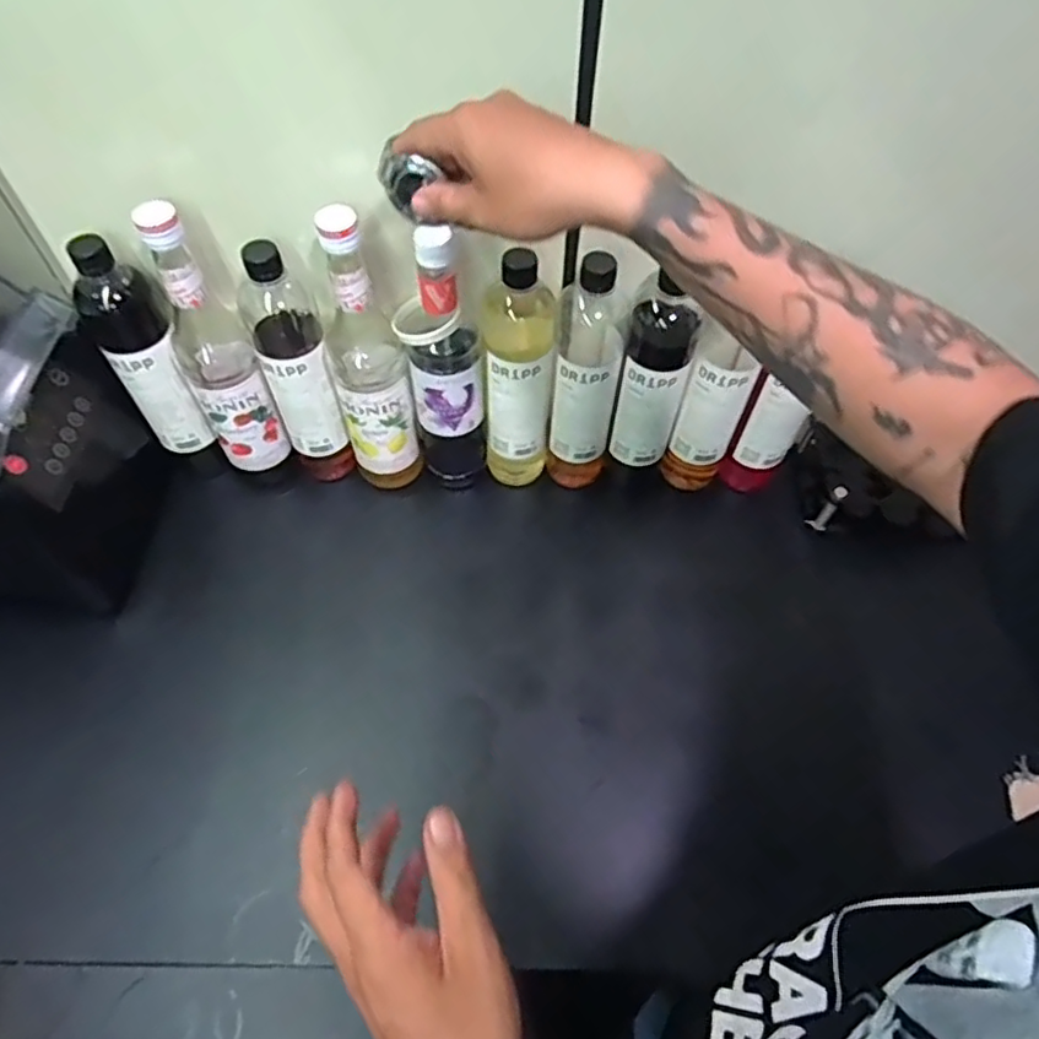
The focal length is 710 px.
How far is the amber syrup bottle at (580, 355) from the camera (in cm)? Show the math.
Edge pixels: (598, 249), (576, 489)
Physical size ≈ 24.1 cm
Apparent size = √((598 - 576)² + (489 - 249)²) = 241 px
Depth = focal length · physical size / apparent size = 710 · 24.1 / 241 = 71.0 cm
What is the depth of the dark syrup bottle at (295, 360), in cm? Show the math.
Edge pixels: (252, 240), (343, 478)
Physical size ≈ 25.1 cm
Apparent size = √((343 - 252)² + (478 - 240)²) = 255 px
Depth = focal length · physical size / apparent size = 710 · 25.1 / 255 = 69.9 cm
